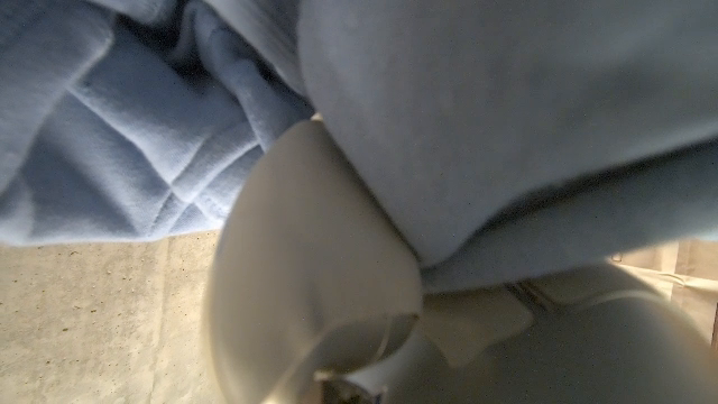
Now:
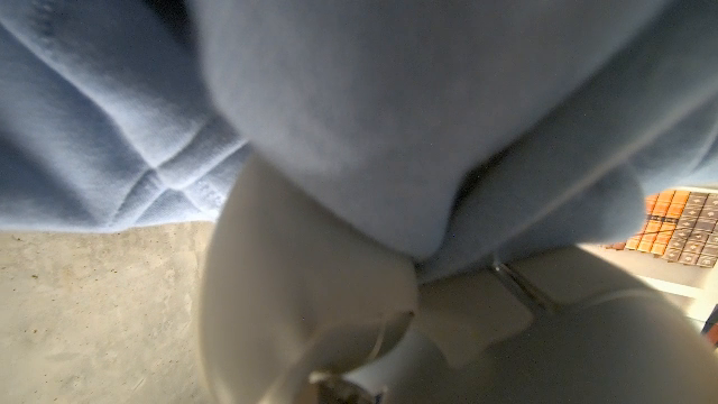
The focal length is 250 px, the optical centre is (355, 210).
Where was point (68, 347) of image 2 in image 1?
out of view
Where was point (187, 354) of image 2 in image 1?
out of view
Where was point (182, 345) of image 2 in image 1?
out of view
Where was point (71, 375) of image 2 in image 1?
out of view
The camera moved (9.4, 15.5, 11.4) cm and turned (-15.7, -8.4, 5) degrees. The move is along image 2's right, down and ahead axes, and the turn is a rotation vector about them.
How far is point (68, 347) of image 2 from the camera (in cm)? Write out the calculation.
Same point in image 1: out of view, so can't triangulate
Depth ≈ 68.0 cm
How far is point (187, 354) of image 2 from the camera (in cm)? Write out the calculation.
Same point in image 1: out of view, so can't triangulate
Depth ≈ 99.7 cm
